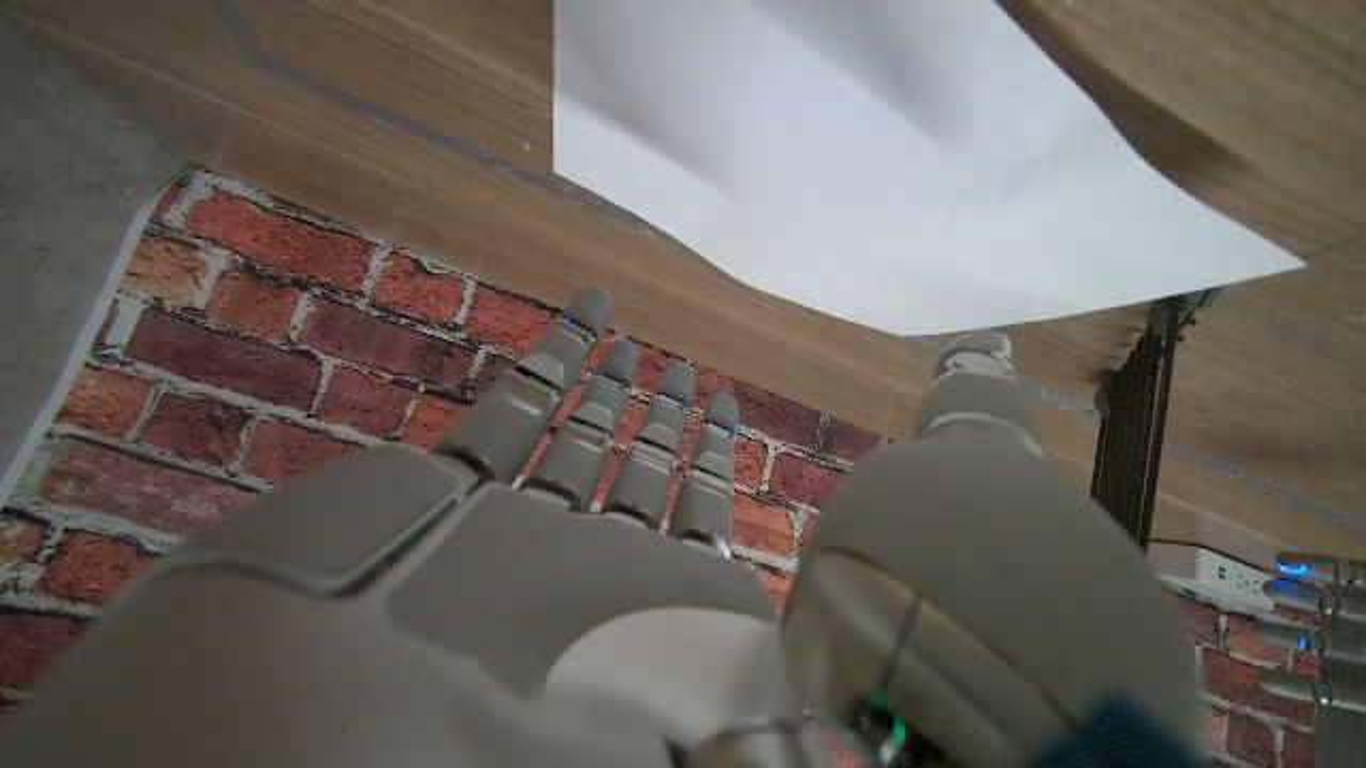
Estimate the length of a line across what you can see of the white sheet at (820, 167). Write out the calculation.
Physical size ≈ 29.4 cm
Opposite edges: (556, 167), (1149, 167)
Size in the image = 1149 − 556 = 593 px
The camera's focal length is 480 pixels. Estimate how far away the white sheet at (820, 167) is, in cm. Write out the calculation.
Depth = focal length × physical size ÷ size in the image = 480 × 29.4 ÷ 593 = 23.8 cm
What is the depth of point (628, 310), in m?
0.509
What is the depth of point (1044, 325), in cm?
30.0
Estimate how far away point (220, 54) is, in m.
0.308
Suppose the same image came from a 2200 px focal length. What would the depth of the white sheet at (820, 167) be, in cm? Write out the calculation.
Depth = focal length × physical size ÷ size in the image = 2200 × 29.4 ÷ 593 = 109.1 cm
